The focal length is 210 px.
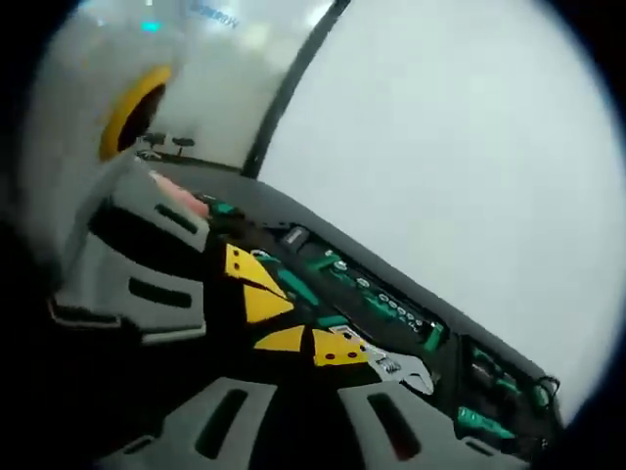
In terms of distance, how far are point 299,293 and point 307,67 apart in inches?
33.68

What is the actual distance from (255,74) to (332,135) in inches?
15.28

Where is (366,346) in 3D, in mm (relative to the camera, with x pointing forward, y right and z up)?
(134, 41, -83)

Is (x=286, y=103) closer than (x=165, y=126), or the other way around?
(x=165, y=126)

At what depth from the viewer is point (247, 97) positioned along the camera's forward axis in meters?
0.611

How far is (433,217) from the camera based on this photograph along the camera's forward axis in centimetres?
40.5

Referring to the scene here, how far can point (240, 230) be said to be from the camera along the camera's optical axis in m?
0.222

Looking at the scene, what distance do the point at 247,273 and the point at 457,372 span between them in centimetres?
20.2

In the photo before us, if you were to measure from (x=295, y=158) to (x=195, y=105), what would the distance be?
1.320 feet

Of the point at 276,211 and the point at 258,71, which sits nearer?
the point at 276,211

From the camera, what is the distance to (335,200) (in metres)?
0.571

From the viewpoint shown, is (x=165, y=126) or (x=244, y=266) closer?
(x=244, y=266)

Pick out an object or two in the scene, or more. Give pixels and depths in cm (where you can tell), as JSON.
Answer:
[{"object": "toolbox", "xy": [323, 235]}, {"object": "silver adjustable wrench", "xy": [391, 364], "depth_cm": 12.1}]

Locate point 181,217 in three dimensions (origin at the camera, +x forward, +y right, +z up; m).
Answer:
(0.089, -0.065, 0.008)

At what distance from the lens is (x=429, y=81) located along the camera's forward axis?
37.0 cm

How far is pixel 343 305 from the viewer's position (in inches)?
6.82

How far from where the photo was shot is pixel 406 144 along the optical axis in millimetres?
435

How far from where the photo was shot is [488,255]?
1.052ft
